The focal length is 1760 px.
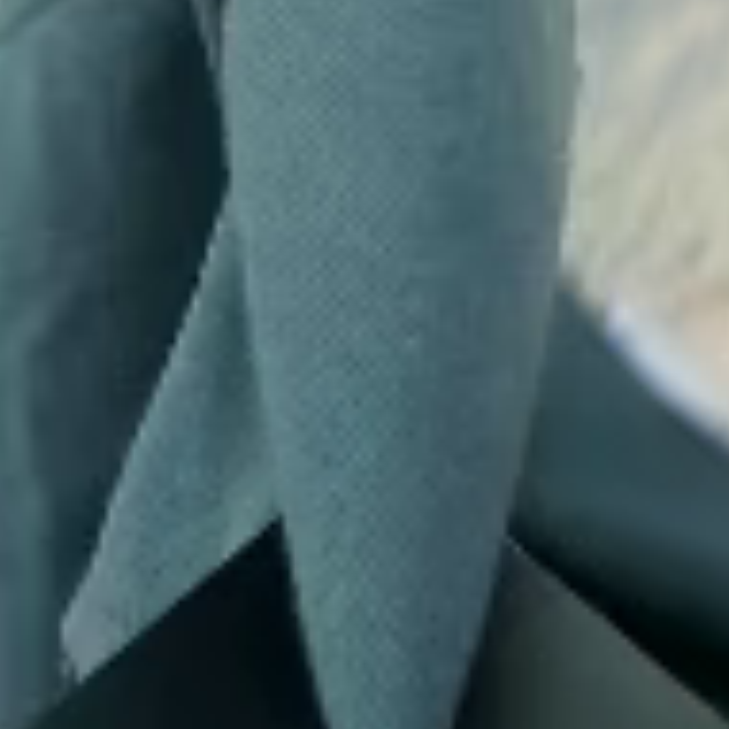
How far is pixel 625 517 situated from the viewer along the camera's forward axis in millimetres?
398

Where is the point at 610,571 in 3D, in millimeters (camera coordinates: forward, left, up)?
(391, -54, -46)

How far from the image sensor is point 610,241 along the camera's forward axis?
487mm

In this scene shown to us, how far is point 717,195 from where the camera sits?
47.8 centimetres

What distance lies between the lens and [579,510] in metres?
0.404

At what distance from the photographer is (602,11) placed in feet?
1.880

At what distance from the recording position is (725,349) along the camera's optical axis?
43.7 centimetres

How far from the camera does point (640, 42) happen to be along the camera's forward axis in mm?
549

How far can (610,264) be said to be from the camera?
48.0 centimetres

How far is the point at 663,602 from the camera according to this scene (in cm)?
38.2

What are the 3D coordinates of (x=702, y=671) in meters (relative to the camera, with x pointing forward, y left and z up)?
(0.373, -0.071, -0.065)
